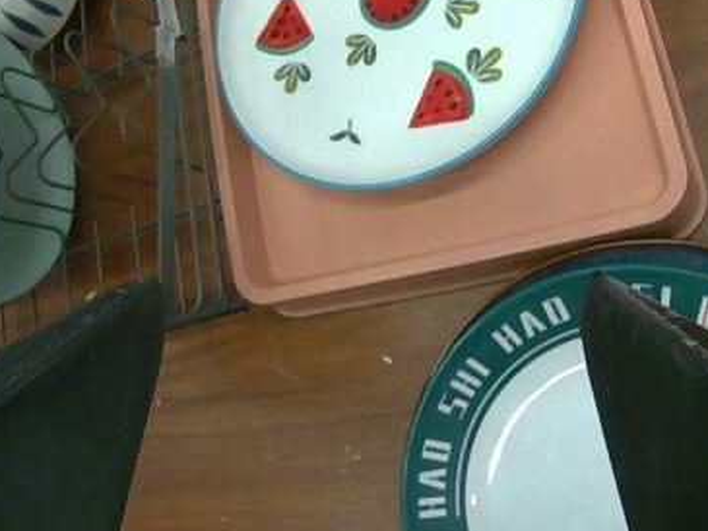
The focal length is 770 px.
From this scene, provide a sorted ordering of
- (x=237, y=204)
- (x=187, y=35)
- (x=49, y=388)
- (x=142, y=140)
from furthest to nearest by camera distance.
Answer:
(x=142, y=140) → (x=187, y=35) → (x=237, y=204) → (x=49, y=388)

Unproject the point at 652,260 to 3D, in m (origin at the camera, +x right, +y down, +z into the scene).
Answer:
(0.122, -0.002, 0.309)

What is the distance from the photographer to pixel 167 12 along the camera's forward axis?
359 millimetres

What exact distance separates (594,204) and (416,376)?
0.404 ft

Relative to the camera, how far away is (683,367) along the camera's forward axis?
0.100 metres

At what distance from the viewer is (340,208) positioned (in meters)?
0.395

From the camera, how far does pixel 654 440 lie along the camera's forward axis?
0.112 meters

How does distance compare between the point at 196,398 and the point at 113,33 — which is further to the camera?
the point at 113,33

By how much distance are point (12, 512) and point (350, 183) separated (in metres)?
0.293

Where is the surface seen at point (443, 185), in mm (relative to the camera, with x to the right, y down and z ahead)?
(44, -40, 370)

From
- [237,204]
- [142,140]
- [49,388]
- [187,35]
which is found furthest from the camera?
[142,140]

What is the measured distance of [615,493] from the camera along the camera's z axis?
31.6 centimetres

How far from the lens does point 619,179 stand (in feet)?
1.087

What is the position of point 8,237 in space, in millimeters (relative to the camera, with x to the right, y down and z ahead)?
(-202, -17, 452)

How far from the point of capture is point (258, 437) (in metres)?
0.426

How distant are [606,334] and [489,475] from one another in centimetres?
22.6

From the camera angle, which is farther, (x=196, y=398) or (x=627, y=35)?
(x=196, y=398)

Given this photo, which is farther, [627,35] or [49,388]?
[627,35]

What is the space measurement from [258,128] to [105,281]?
0.161m

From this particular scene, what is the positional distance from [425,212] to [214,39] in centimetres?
15.7

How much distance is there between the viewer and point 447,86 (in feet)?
1.194

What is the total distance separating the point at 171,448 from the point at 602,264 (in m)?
0.270

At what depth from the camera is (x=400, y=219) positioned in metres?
0.379
